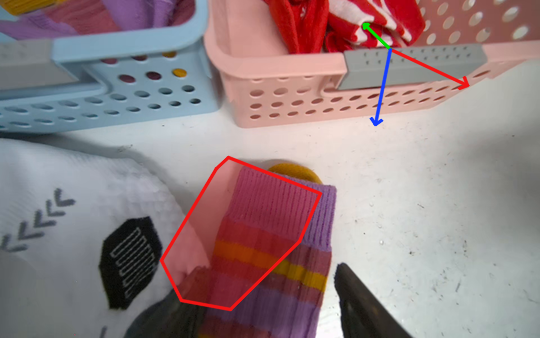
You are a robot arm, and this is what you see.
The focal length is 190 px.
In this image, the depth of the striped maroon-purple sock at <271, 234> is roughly 13 centimeters.
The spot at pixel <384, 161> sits 17 centimeters from the camera.
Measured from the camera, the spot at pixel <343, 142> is 17 centimeters away.
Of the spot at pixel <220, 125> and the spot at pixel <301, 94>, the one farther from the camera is the spot at pixel <220, 125>.
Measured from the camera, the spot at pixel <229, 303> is 12 centimeters away.
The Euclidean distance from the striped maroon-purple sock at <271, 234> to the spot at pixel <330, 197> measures 5 centimeters.
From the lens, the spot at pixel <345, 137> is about 18 centimeters away.
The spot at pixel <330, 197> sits 13 centimeters from the camera.
